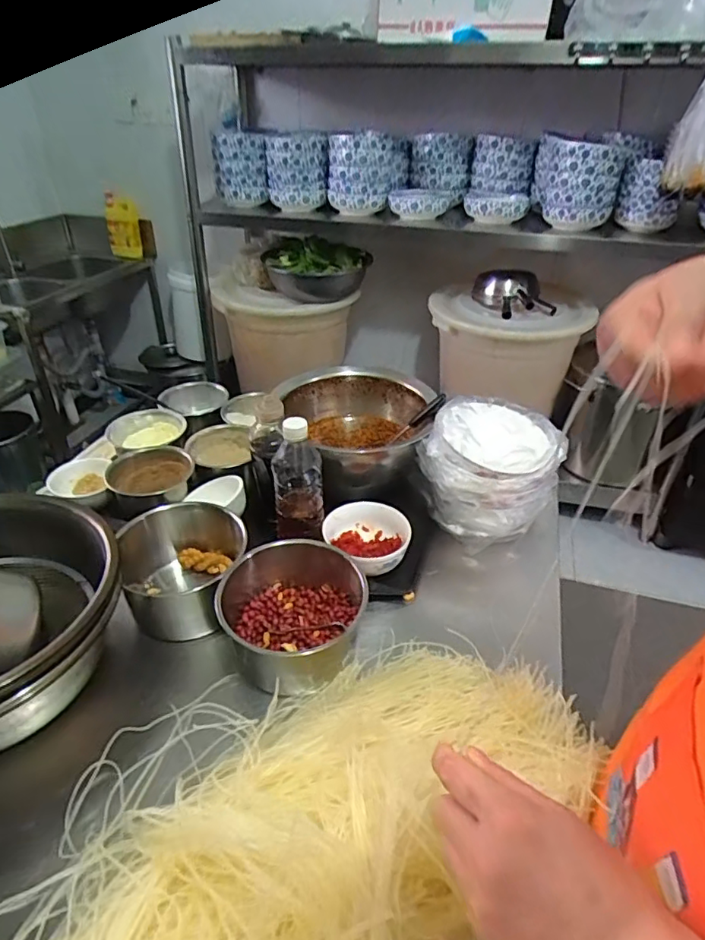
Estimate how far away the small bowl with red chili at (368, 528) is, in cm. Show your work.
Opposite edges: (322, 535), (412, 535)
Real span ≈ 13.1 cm
Apparent span = 412 − 322 = 90 px
Focal length ≈ 550 px
Distance = focal length × real span / apparent span = 550 × 13.1 / 90 = 80.1 cm
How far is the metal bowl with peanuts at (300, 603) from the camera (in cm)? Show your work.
Opposite edges: (216, 596), (368, 596)
Real span ≈ 18.8 cm
Apparent span = 368 − 216 = 152 px
Distance = focal length × real span / apparent span = 550 × 18.8 / 152 = 68.0 cm
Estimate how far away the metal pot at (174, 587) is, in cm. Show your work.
Opposite edges: (185, 501), (185, 641)
Real span ≈ 19.1 cm
Apparent span = 641 − 501 = 140 px
Distance = focal length × real span / apparent span = 550 × 19.1 / 140 = 75.0 cm
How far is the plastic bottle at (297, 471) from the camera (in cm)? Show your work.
Opposite edges: (293, 416), (301, 538)
Real span ≈ 17.1 cm
Apparent span = √((301 − 293)² + (538 − 416)²) = 122 px
Distance = focal length × real span / apparent span = 550 × 17.1 / 122 = 77.1 cm
